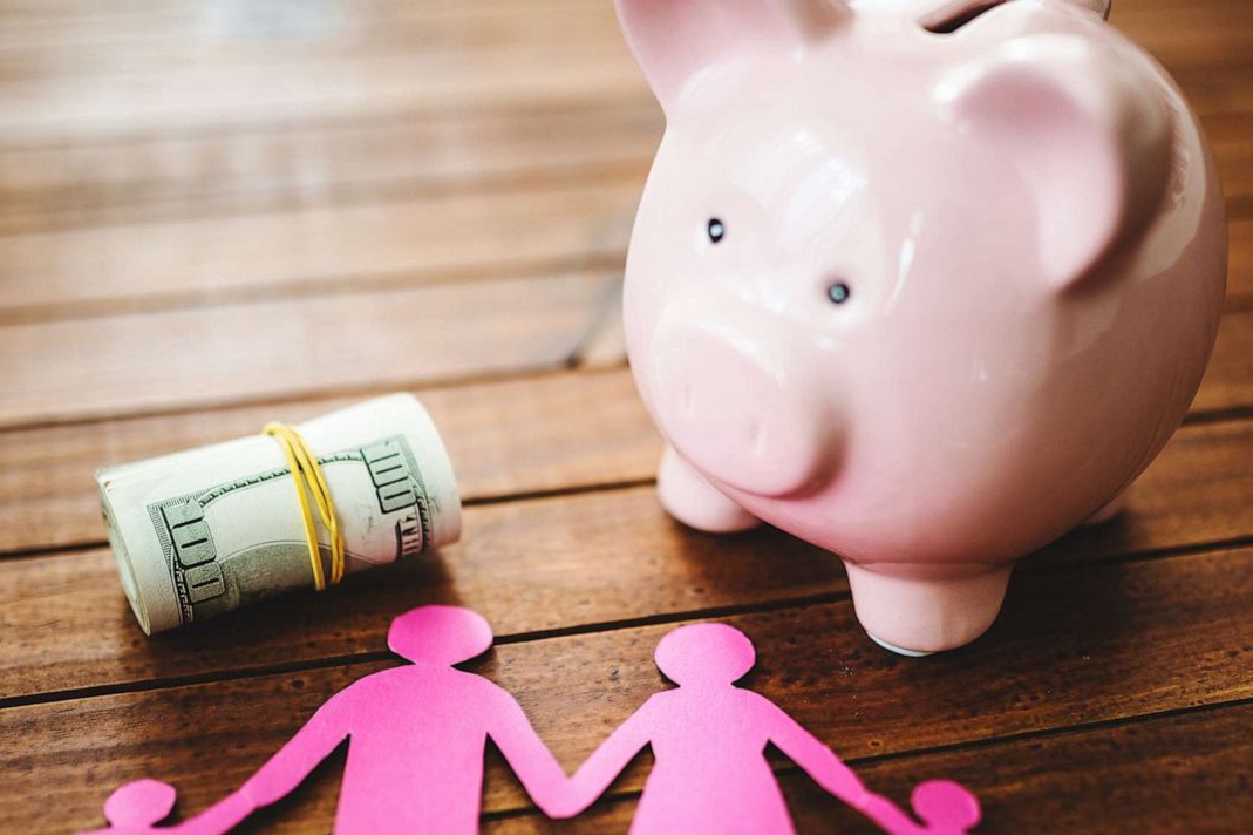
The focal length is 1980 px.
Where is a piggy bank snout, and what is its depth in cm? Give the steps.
Position in the image: (743, 414)
Edge pixels: (655, 350), (828, 472)
Size in pixels = √((828 − 655)² + (472 − 350)²) = 212 px
Real size ≈ 3.6 cm
Depth = focal length × real size / size in pixels = 1980 × 3.6 / 212 = 33.6 cm
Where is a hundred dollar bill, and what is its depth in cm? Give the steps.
Position in the image: (256, 511)
Edge pixels: (113, 552), (450, 462)
Size in pixels = √((450 − 113)² + (552 − 462)²) = 349 px
Real size ≈ 6.8 cm
Depth = focal length × real size / size in pixels = 1980 × 6.8 / 349 = 38.6 cm
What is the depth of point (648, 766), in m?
0.365
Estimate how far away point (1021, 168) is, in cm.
32.0
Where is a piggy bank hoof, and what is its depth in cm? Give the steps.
Position in the image: (927, 603)
Edge pixels: (856, 608), (1003, 599)
Size in pixels = √((1003 − 856)² + (608 − 599)²) = 147 px
Real size ≈ 2.8 cm
Depth = focal length × real size / size in pixels = 1980 × 2.8 / 147 = 37.7 cm
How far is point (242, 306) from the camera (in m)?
0.497
